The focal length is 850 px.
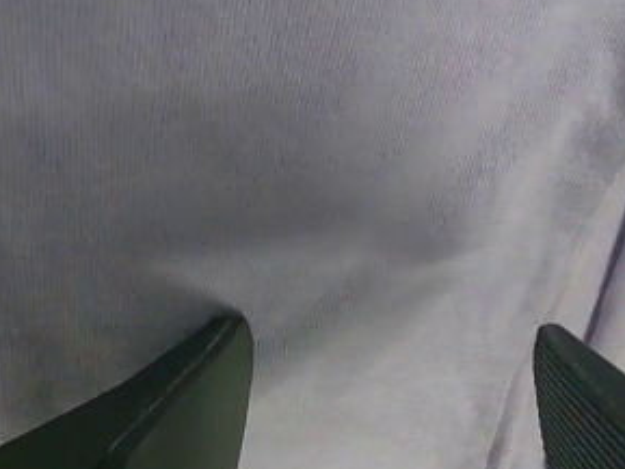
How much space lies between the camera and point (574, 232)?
175mm

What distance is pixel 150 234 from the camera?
12.5cm

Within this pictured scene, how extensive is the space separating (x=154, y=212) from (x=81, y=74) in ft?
0.084

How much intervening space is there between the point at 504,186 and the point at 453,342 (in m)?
0.048

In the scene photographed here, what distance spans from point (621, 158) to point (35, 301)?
109 mm

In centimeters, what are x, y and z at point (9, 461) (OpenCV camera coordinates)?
(-3.0, 2.2, 8.6)

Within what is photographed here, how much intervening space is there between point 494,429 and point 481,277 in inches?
3.01

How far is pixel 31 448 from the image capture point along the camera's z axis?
0.295 feet

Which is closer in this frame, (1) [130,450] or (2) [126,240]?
(1) [130,450]

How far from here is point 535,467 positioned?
0.273 meters

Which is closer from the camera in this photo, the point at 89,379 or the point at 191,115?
the point at 191,115

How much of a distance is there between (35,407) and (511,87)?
0.093m

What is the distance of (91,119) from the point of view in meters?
0.108

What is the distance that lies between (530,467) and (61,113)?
0.214 metres

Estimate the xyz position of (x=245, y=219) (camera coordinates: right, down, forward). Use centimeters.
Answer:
(-1.0, -0.2, 13.1)

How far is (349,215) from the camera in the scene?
141 mm

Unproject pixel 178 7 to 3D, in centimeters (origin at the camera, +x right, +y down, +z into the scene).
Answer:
(-1.6, -2.7, 10.2)

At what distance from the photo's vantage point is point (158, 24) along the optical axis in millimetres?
103

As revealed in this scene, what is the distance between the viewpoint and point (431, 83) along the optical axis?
0.417 feet

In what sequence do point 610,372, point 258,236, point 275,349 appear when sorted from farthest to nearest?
point 275,349
point 258,236
point 610,372

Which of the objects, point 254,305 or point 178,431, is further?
point 254,305

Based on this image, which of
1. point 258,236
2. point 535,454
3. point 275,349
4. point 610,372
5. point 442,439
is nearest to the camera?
point 610,372

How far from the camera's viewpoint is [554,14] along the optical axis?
128mm
